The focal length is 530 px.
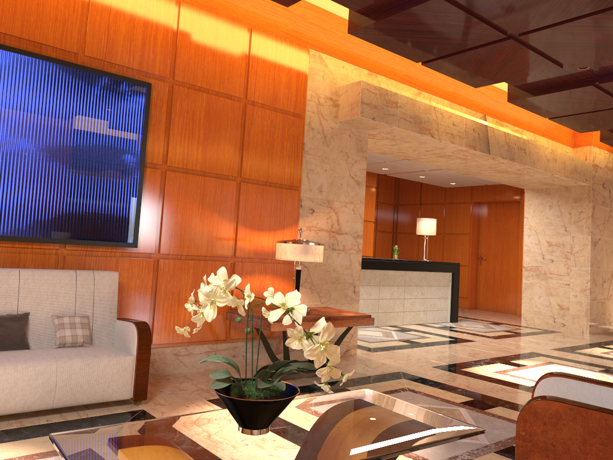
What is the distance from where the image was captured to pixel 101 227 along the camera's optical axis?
14.4 feet

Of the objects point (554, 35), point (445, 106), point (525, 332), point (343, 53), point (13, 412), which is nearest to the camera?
point (13, 412)

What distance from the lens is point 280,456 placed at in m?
1.80

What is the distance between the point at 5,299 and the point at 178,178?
1755mm

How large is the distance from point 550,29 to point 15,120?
451 centimetres

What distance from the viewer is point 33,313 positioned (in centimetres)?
380

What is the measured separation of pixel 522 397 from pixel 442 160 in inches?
169

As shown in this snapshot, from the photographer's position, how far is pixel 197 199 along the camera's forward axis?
5008mm

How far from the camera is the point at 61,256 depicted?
4.24 metres

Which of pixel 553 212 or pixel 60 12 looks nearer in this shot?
pixel 60 12

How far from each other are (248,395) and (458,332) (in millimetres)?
7585

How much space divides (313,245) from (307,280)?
1148mm

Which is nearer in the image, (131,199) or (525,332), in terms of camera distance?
(131,199)

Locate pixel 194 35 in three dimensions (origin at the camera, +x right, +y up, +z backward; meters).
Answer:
(-1.06, 1.65, -5.03)

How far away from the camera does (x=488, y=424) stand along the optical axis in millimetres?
3909

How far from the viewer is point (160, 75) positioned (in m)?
4.79

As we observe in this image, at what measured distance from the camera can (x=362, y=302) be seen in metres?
8.70

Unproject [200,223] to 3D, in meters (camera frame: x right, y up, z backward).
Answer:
(-1.00, -0.14, -5.02)

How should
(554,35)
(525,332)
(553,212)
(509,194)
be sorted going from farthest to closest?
(509,194)
(553,212)
(525,332)
(554,35)

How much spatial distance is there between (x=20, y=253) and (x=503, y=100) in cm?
733

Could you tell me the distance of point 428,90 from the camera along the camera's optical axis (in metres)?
7.35

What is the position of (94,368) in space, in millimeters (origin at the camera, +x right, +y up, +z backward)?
(-1457, -1097, -3643)
